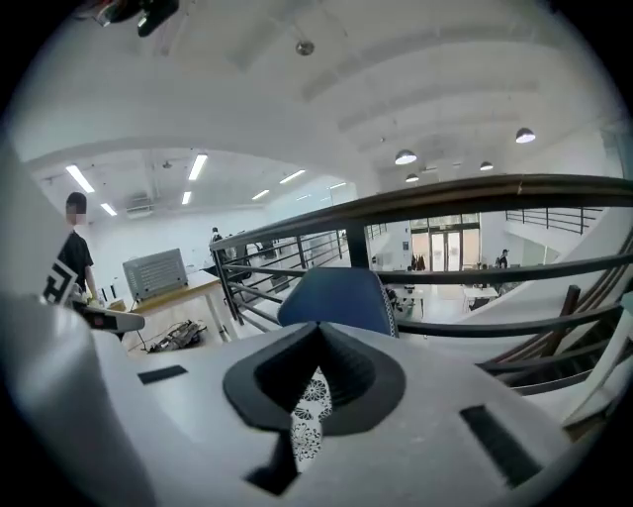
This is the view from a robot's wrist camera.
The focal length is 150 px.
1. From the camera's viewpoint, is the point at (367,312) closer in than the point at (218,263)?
yes
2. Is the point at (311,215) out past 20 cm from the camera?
yes
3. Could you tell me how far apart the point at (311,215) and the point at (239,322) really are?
149 cm
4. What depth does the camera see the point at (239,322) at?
139 cm
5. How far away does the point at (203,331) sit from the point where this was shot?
147 cm
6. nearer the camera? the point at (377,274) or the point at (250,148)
the point at (377,274)
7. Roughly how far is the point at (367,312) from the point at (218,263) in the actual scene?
150 cm
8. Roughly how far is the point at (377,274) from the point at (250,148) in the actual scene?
233 cm
